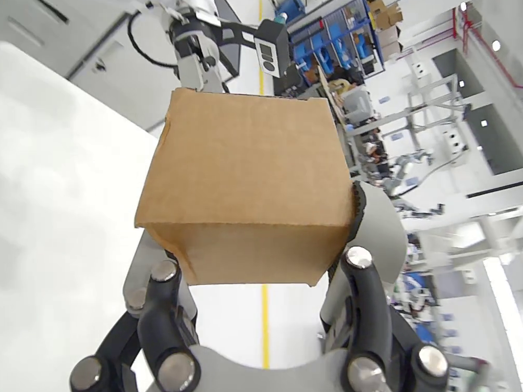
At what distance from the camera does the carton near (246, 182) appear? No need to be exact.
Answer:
Approx. 10 centimeters
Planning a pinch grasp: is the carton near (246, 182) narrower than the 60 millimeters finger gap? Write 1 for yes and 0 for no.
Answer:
0
